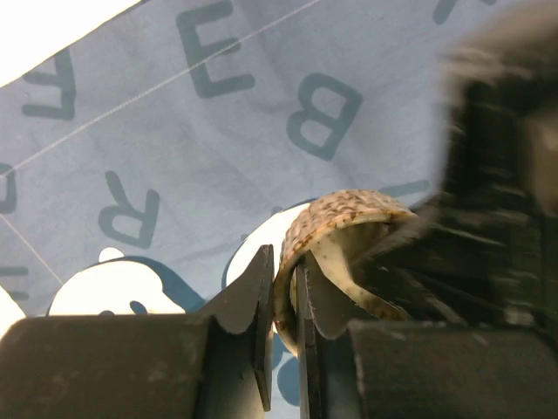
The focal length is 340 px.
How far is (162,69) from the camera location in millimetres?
242

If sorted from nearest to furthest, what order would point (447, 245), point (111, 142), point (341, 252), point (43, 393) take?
point (43, 393) < point (447, 245) < point (341, 252) < point (111, 142)

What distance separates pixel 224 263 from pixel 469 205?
244 millimetres

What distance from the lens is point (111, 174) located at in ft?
0.875

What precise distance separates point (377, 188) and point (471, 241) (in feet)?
0.613

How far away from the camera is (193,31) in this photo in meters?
0.234

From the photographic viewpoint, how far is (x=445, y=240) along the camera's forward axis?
99 millimetres

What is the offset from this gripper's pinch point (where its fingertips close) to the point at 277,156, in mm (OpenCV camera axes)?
(-5, -60, 114)

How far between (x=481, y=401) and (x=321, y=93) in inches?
9.53

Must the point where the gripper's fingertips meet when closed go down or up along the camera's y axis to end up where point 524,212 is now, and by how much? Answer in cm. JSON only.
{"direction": "up", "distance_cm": 1.9}

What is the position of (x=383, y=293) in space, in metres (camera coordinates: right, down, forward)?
(0.043, 0.036, 0.145)

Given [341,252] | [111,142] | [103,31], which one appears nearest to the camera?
[341,252]

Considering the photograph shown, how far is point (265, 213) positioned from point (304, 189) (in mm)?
37

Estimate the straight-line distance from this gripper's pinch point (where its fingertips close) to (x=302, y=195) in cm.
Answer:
13.0

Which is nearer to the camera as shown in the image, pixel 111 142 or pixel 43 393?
pixel 43 393

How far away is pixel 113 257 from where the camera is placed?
0.956 ft

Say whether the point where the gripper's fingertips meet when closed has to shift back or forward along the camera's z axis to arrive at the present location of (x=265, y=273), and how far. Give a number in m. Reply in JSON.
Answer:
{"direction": "back", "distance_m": 0.041}

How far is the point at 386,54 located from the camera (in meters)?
0.240

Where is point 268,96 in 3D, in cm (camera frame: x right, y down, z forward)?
(-1.1, -8.3, 24.9)

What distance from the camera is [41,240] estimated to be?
0.285 meters

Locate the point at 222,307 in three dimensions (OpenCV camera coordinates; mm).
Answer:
(-15, 23, 81)

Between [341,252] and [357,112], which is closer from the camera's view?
[341,252]

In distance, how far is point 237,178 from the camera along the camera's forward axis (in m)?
0.269

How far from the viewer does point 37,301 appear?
1.001ft

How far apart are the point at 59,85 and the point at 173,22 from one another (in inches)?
3.75

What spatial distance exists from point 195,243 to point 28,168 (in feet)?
0.467

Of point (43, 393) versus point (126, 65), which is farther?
point (126, 65)
